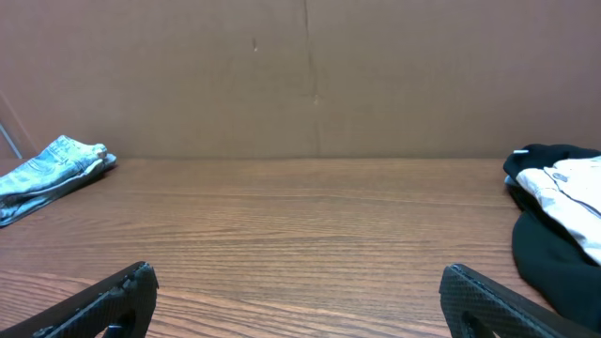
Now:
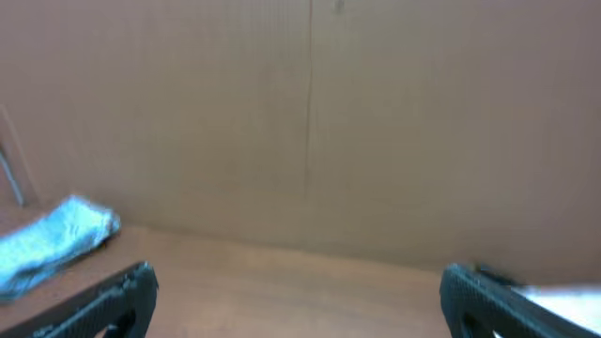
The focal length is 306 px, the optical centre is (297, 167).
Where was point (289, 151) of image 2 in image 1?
[289, 31]
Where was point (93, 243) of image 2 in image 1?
[86, 170]
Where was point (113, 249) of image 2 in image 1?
[110, 178]
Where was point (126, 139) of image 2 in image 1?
[106, 54]
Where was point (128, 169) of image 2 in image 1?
[115, 93]
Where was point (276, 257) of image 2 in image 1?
[288, 166]
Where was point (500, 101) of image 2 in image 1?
out of view
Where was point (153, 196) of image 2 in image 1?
[148, 122]
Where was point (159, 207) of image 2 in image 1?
[156, 135]
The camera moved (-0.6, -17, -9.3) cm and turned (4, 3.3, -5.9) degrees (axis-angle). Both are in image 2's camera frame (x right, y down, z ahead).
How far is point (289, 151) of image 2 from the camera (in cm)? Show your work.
Same point in image 1: (289, 31)
Lens distortion: small
Without the rotation = (289, 31) rotated by (-4, -3.3, 5.9) degrees = (284, 55)
Shift in y = 55 - 151 = -96 px
Pixels from centre = 55 - 167 = -112 px
Depth = (focal length * move down - pixels from centre * move ahead) / shift = (306 * (-17) - (-112) * (-9.3)) / (-96) = (-5202 - 1041.6) / (-96) = -6243.6 / (-96) = 65.0 cm
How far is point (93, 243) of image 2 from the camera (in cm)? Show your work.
Same point in image 1: (86, 170)
Lens distortion: small
Without the rotation = (86, 170) rotated by (-4, -3.3, 5.9) degrees = (59, 168)
Shift in y = 168 - 243 = -75 px
Pixels from centre = 168 - 167 = 1 px
Depth = (focal length * move down - pixels from centre * move ahead) / shift = (306 * (-17) - 1 * (-9.3)) / (-75) = (-5202 - (-9.3)) / (-75) = -5192.7 / (-75) = 69.2 cm
